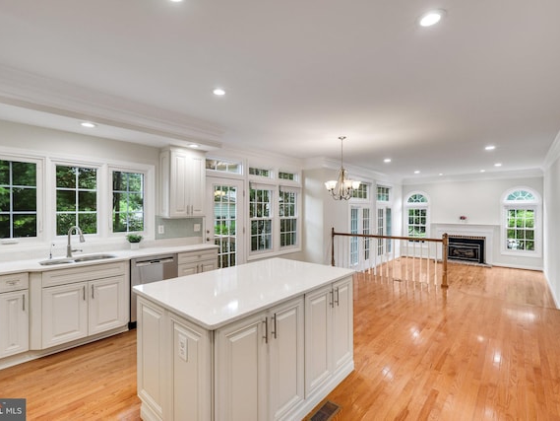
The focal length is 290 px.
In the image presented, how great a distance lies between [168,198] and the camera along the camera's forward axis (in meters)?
3.97

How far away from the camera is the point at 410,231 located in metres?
9.82

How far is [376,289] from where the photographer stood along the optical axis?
5229mm

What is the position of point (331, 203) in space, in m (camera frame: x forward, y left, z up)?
(6.37, -1.13, 0.15)

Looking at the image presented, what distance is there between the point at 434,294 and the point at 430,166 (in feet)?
11.6

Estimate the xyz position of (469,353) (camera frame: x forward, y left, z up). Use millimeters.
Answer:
(2970, -1934, -1456)

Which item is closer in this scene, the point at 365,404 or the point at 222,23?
the point at 222,23

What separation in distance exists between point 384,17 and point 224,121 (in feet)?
7.78

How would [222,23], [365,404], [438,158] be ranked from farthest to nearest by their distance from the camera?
[438,158]
[365,404]
[222,23]

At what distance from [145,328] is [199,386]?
0.65 meters

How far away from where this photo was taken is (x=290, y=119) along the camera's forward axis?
11.7 feet

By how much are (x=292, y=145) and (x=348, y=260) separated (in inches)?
130

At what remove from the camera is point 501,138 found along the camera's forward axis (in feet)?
14.9

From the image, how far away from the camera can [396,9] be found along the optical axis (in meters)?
1.62

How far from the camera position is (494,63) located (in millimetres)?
2237

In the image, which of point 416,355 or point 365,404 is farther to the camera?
point 416,355

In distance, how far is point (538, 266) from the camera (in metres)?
7.65

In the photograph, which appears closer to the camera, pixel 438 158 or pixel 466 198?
pixel 438 158

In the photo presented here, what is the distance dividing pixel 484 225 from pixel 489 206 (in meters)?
0.55

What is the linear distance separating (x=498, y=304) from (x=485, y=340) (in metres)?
1.59

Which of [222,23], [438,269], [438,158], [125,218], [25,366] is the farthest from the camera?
[438,269]

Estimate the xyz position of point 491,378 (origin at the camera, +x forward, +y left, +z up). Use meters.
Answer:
(2.53, -1.83, -1.45)

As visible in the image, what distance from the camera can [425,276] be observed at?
22.1 feet
